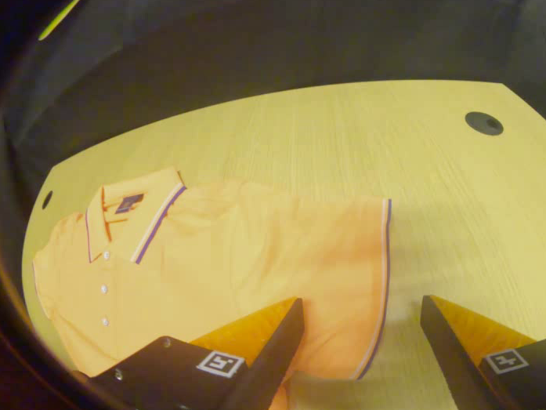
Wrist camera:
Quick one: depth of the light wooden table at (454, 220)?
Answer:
approx. 161 millimetres
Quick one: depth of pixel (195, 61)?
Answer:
approx. 350 millimetres
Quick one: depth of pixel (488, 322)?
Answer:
approx. 75 millimetres
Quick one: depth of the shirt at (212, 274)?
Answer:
approx. 199 millimetres
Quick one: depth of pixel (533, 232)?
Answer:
approx. 122 millimetres
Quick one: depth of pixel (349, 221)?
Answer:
approx. 194 millimetres
